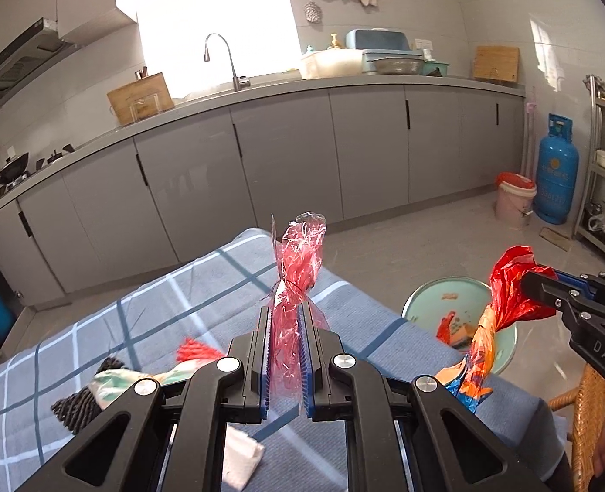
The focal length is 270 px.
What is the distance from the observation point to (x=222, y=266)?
43.6 cm

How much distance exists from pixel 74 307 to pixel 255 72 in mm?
1780

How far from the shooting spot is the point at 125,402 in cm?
4.9

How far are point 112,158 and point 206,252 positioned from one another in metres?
0.637

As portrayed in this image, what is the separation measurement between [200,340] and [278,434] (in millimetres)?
159

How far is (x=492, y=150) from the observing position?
139.0 cm

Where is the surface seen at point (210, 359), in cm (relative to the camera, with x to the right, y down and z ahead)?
(-9.1, 11.5, 24.4)

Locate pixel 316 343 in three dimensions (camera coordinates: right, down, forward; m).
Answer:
(0.005, 0.033, 0.087)

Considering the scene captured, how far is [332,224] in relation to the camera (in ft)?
4.467

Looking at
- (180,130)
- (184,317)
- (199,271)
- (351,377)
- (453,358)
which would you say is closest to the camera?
(351,377)

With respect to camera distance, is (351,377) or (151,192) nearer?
(351,377)

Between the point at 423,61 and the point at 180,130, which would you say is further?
the point at 423,61

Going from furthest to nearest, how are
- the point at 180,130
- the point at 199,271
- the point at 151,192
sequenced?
the point at 151,192
the point at 180,130
the point at 199,271

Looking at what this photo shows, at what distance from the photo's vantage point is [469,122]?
1.247 m

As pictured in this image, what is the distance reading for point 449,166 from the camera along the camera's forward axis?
136.4 cm

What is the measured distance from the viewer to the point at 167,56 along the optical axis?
3.751 feet

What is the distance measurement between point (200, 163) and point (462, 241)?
1285 mm

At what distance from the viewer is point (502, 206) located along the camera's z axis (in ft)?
3.989

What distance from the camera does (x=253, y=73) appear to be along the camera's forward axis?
4.424 ft

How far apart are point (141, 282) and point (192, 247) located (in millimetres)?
367

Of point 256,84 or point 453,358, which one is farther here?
point 256,84

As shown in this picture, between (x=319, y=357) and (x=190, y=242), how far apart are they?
4.055 ft

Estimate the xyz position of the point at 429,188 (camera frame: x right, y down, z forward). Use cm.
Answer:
(73.2, -32.5, 140.4)
